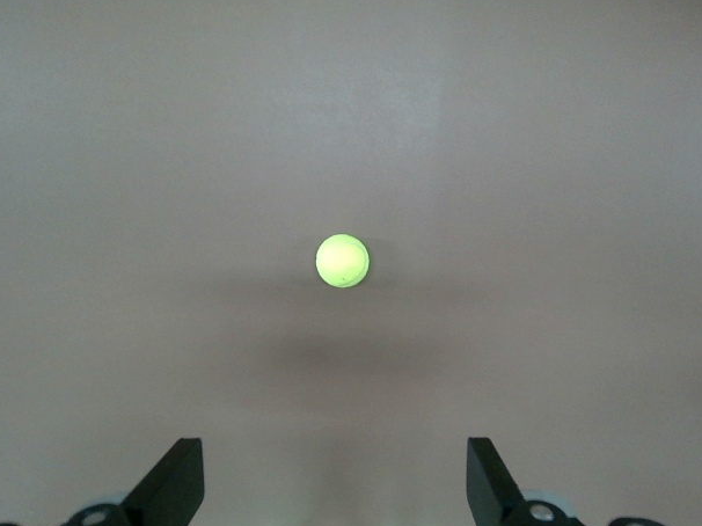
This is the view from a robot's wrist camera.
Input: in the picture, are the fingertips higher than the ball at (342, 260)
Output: No.
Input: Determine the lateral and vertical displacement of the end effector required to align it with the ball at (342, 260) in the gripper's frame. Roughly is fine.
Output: Left by 2 centimeters, up by 5 centimeters.
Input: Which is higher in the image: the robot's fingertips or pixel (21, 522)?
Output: The robot's fingertips.
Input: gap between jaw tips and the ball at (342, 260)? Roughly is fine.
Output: Roughly 39 centimeters.
